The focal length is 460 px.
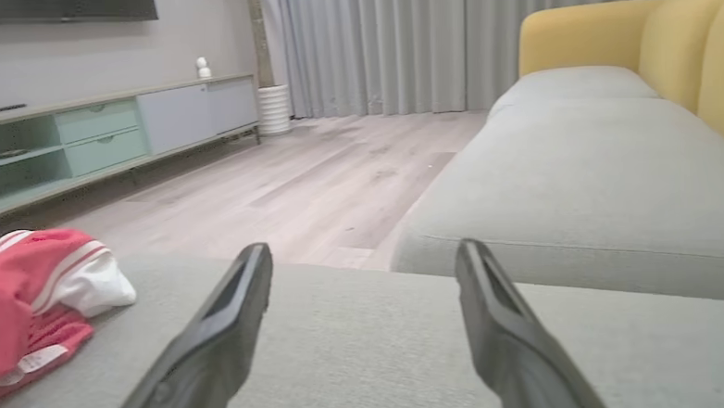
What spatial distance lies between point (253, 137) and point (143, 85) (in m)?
0.98

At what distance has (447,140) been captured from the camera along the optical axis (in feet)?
9.21

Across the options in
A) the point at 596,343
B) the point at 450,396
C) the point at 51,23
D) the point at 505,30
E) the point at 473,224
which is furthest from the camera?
the point at 505,30

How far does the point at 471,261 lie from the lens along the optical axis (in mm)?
99

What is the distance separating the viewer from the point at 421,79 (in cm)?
390.7

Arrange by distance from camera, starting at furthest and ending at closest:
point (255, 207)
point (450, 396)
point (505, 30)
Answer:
point (505, 30)
point (255, 207)
point (450, 396)

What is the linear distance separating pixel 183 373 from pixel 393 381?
0.25 meters

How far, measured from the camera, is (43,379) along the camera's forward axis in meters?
0.35

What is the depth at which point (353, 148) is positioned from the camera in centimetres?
288.1

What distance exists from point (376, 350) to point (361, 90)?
13.033 ft

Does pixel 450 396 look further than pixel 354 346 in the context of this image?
No

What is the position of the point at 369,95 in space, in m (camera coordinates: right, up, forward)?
(0.068, 0.968, 4.134)

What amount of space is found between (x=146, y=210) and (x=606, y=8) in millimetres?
2621

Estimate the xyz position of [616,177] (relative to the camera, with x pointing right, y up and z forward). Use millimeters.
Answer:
(390, 40, 701)

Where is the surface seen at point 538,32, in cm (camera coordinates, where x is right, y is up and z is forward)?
(103.0, 99.9, 269.7)

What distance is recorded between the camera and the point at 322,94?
4.30 meters

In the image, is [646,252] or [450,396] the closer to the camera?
[450,396]

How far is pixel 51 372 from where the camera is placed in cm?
36.0

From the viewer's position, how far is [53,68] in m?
2.33

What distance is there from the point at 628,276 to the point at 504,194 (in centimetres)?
21.5

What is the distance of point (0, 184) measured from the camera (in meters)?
1.94

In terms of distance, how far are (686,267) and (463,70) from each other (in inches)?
136.74

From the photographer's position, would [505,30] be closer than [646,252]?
No
